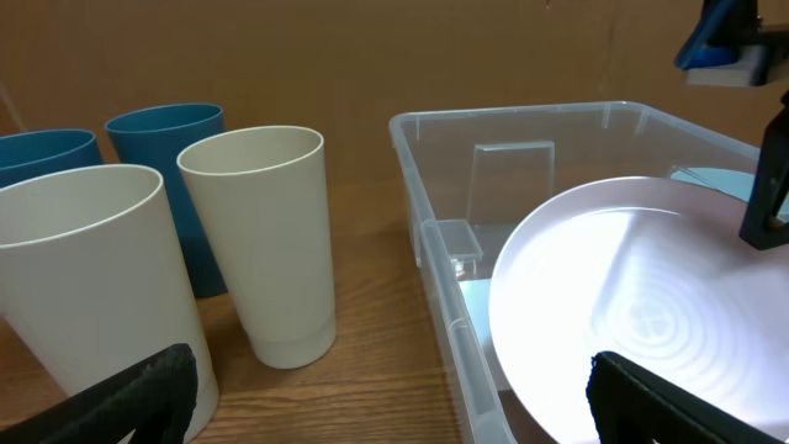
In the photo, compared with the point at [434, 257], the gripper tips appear lower.
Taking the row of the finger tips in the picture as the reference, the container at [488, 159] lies above it.
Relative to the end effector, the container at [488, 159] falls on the right.
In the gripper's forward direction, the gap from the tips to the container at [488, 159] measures 0.364 m.
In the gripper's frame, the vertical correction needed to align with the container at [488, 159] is 0.061 m down.
